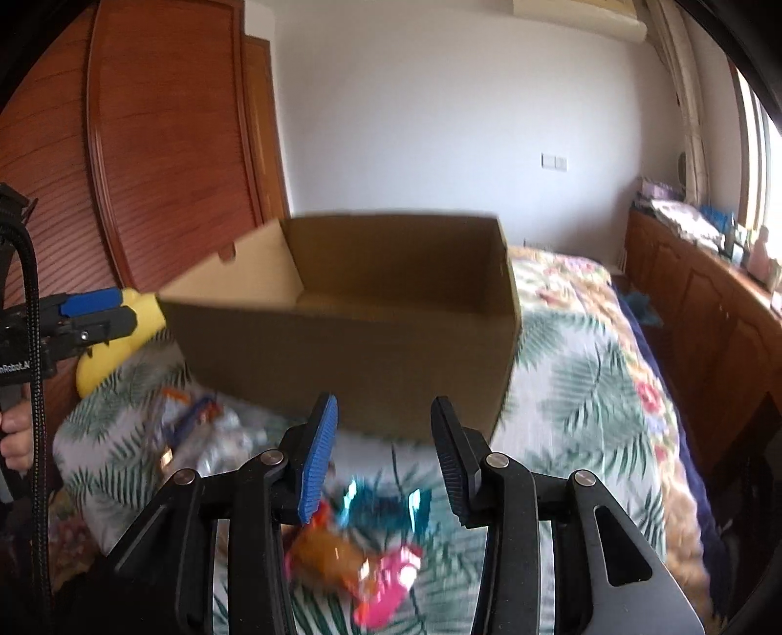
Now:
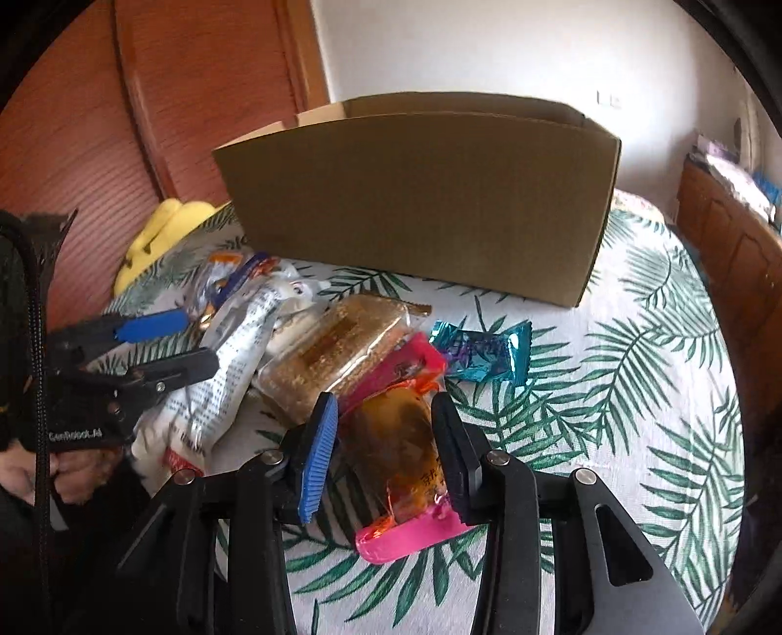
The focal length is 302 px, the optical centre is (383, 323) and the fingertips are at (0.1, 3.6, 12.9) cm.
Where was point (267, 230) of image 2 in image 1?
[209, 373]
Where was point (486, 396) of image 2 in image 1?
[395, 542]
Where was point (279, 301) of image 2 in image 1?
[223, 459]
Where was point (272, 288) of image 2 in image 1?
[217, 442]
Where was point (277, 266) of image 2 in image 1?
[221, 412]
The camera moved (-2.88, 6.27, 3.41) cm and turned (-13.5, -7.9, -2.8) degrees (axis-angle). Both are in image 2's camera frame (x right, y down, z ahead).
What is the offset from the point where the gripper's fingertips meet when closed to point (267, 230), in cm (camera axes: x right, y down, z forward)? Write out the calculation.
Same point in image 1: (209, 373)
Lens distortion: too large to triangulate
Depth ≈ 25.3 cm
Right of the camera ≈ -10.7 cm
Down from the camera ≈ -8.6 cm
From the fingertips = (right, down, depth) - fingertips = (-10.7, -8.6, 25.3) - (0.1, 3.6, 12.9) = (-10.8, -12.2, 12.4) cm
Is that point where the fingertips would close? no
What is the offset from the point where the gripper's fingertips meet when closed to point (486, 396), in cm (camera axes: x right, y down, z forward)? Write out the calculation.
Same point in image 1: (395, 542)
Lens distortion: too large to triangulate
Depth ≈ 15.0 cm
Right of the camera ≈ 5.4 cm
Down from the camera ≈ 3.8 cm
From the fingertips = (right, down, depth) - fingertips = (5.4, 3.8, 15.0) - (0.1, 3.6, 12.9) = (5.3, 0.2, 2.1) cm
Is that point where the fingertips would close? no
